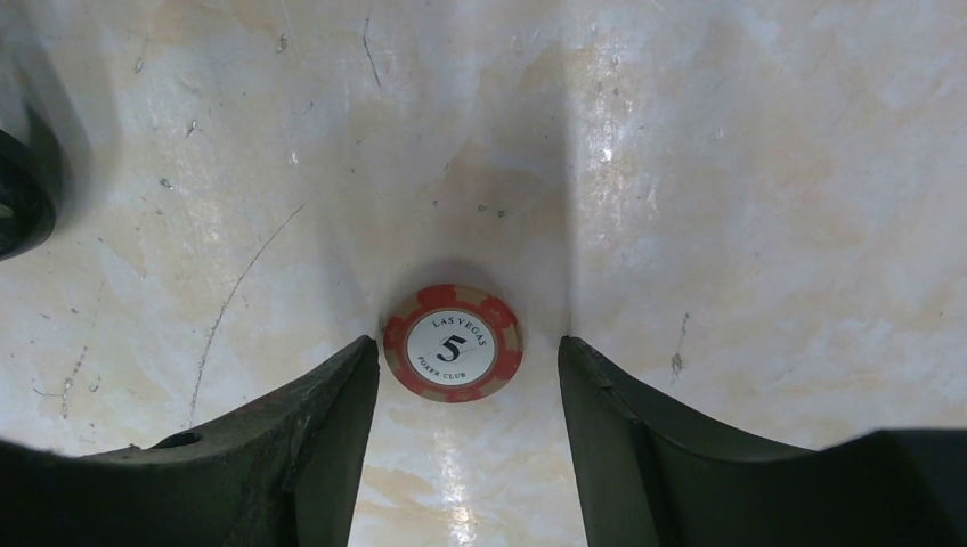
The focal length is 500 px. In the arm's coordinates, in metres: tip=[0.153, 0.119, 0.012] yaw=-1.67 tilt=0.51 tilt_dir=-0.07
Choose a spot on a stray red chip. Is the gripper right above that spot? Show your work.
Stray red chip: pixel (452, 336)
Where the gripper would land: (470, 344)
Offset right in the picture ≈ -0.005 m
Offset up in the picture ≈ 0.004 m
Picture right, in the arm's axes = (cos(yaw), sin(yaw)) = (cos(-1.67), sin(-1.67)) = (-0.099, -0.995)
Picture up, in the arm's axes = (-sin(yaw), cos(yaw)) = (0.995, -0.099)
Move = offset right * picture right + offset up * picture up = -0.005 * (-0.099, -0.995) + 0.004 * (0.995, -0.099) = (0.004, 0.005) m
New position = tip + move = (0.153, 0.119) + (0.004, 0.005) = (0.157, 0.124) m
Distance to move = sqrt(0.004^2 + 0.005^2) = 0.006 m
Lined up (within 0.02 m)? 0.006 < 0.02, so yes
